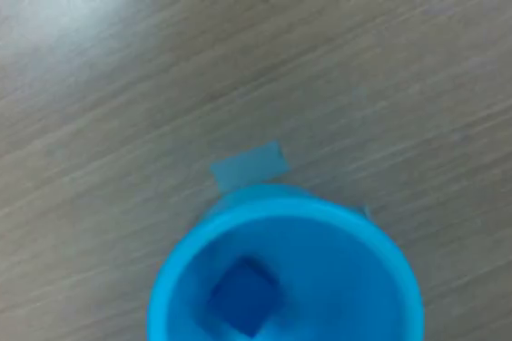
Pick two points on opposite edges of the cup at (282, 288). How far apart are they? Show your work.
True size ~ 9.6 cm
Edge pixels: (152, 288), (418, 288)
Size in the image = 418 - 152 = 266 px
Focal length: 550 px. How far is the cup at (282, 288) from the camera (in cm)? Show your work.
Distance from the camera = focal length * true size / size in the image = 550 * 9.6 / 266 = 19.8 cm
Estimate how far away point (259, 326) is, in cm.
25.0
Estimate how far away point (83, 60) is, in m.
0.25
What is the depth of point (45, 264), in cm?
27.5
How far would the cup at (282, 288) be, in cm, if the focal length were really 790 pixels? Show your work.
Distance from the camera = focal length * true size / size in the image = 790 * 9.6 / 266 = 28.5 cm
